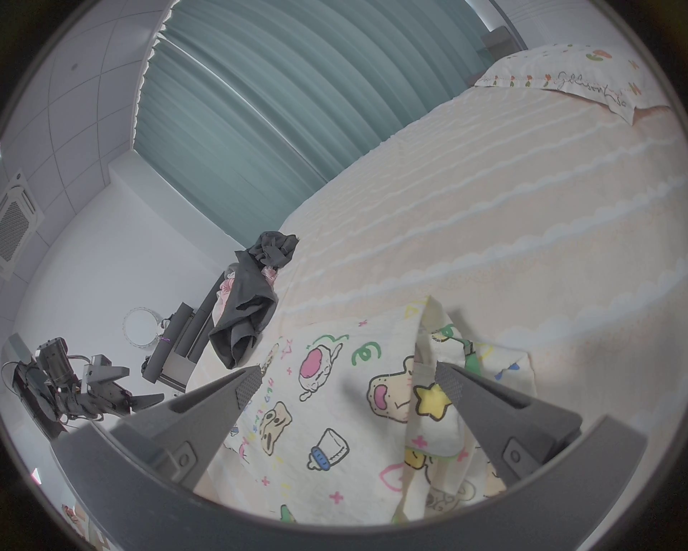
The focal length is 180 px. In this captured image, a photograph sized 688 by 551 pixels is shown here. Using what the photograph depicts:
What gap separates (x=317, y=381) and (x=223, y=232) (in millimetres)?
2791

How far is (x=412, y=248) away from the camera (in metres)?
0.219

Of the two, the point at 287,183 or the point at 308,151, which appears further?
the point at 287,183

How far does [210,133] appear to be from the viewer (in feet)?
4.086

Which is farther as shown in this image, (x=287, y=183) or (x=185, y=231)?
(x=185, y=231)

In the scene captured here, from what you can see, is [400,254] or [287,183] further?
[287,183]

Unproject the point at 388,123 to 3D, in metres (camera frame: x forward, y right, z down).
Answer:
(1.059, 0.313, -1.067)

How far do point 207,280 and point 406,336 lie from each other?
2.683 m

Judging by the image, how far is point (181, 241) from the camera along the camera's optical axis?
187.6 centimetres

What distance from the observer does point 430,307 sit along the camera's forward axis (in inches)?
4.45

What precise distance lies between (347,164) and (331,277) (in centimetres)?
138.5

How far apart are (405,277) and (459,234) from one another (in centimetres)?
7.6

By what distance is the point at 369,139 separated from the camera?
1172mm

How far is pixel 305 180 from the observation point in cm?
153.7

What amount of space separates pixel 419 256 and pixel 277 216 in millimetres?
2015

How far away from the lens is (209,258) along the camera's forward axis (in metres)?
2.086

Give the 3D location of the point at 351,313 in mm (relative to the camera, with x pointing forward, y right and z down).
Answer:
(224, 9, 45)

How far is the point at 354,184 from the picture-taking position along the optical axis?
0.644 m

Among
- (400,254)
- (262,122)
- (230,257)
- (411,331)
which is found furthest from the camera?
(230,257)

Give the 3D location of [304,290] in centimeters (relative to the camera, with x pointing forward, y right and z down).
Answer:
(36.1, -7.8, 2.8)

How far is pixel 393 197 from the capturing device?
34.1cm

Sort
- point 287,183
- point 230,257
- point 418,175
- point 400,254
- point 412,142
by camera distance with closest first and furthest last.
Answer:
point 400,254
point 418,175
point 412,142
point 287,183
point 230,257

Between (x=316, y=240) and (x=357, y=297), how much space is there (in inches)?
12.48
